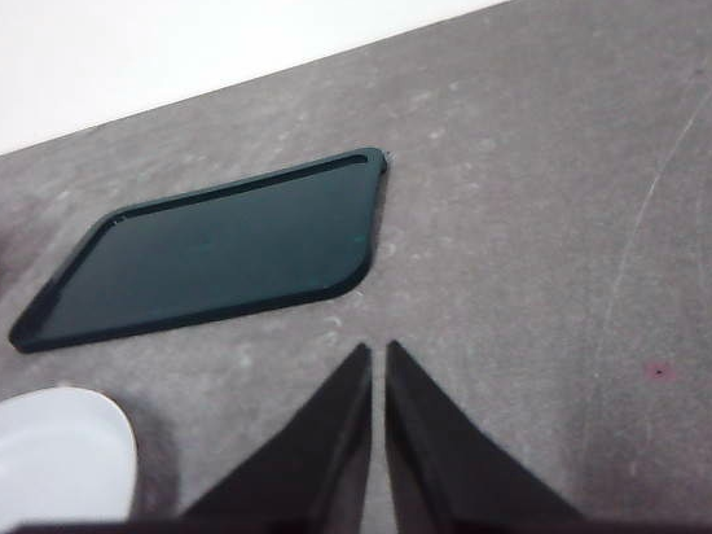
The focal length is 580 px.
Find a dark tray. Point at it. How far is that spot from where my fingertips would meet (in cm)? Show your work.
Where the fingertips would meet: at (379, 361), depth ≈ 12.3 cm
Dark tray: at (211, 252), depth ≈ 41.9 cm
Ahead = object depth - fingertip depth = 41.9 - 12.3 = 29.6 cm
Right of the fingertips ≈ -11.8 cm
Down from the fingertips ≈ -0.7 cm
Straight-line distance = √(ahead² + right² + down²) = √(29.6² + (-11.8)² + (-0.7)²) = 31.9 cm
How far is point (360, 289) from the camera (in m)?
0.336
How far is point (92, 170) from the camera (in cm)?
66.0
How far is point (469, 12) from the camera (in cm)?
67.4
